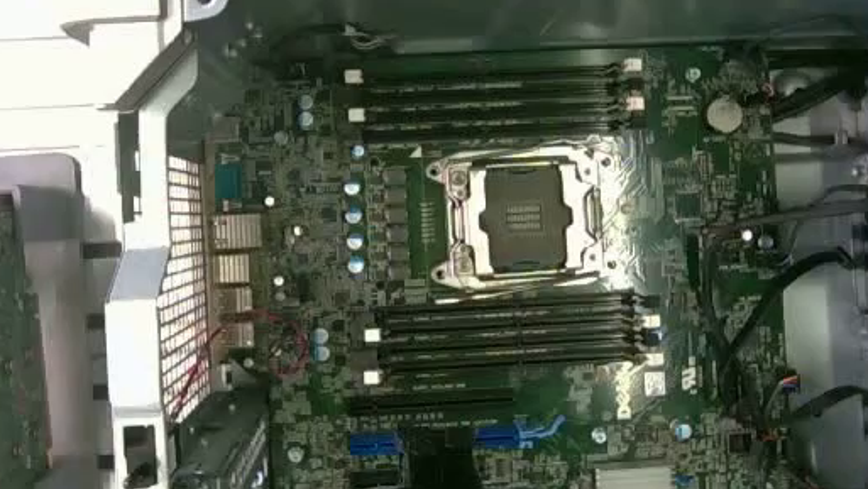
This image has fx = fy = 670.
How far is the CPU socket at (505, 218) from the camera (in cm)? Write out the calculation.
Physical span ≈ 9.0 cm
Edge pixels: (448, 223), (611, 209)
Apparent span = √((611 − 448)² + (223 − 209)²) = 164 px
Distance = focal length × physical span / apparent span = 670 × 9.0 / 164 = 36.8 cm
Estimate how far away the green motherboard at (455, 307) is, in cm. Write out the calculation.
Physical span ≈ 25.9 cm
Edge pixels: (217, 316), (697, 299)
Apparent span = √((697 − 217)² + (316 − 299)²) = 480 px
Distance = focal length × physical span / apparent span = 670 × 25.9 / 480 = 36.2 cm
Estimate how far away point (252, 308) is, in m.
0.352
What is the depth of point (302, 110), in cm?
36.2
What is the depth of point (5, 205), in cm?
32.8
